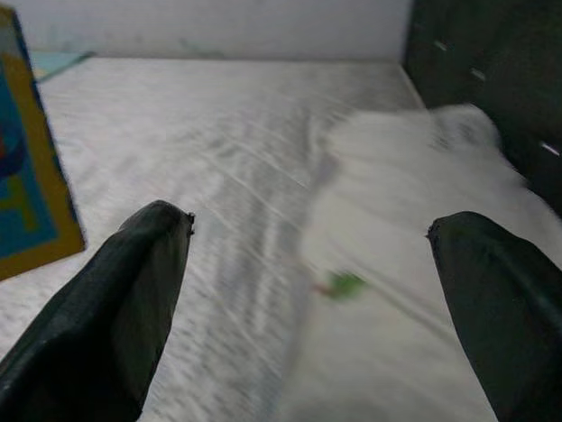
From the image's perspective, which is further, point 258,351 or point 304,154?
point 304,154

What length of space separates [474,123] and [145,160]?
663mm

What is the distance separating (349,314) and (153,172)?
57.7 cm

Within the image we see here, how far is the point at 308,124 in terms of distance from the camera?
96.2 centimetres

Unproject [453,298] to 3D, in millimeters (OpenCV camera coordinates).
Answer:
(44, 22, 94)

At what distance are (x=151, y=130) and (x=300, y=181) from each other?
442mm

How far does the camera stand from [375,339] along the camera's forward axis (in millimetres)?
334

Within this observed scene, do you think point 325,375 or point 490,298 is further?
point 325,375

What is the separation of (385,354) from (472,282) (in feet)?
0.878

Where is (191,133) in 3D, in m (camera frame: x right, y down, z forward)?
(-0.226, -0.194, 0.930)

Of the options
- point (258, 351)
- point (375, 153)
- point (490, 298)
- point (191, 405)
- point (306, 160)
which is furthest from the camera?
point (306, 160)

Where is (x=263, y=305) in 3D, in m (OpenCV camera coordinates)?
(-0.024, 0.132, 0.519)

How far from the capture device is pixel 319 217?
0.484 m

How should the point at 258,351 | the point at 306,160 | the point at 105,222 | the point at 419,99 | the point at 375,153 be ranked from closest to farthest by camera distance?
the point at 258,351
the point at 375,153
the point at 105,222
the point at 306,160
the point at 419,99

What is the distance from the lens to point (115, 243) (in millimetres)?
75

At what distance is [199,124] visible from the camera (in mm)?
967

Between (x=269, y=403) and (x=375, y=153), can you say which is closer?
(x=269, y=403)

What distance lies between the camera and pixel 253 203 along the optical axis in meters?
0.703

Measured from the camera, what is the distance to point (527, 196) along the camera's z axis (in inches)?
17.50

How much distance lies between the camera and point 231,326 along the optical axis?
0.491 metres

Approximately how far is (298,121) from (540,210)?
2.151 ft

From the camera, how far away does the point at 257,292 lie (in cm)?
53.6

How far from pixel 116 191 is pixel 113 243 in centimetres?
72.4
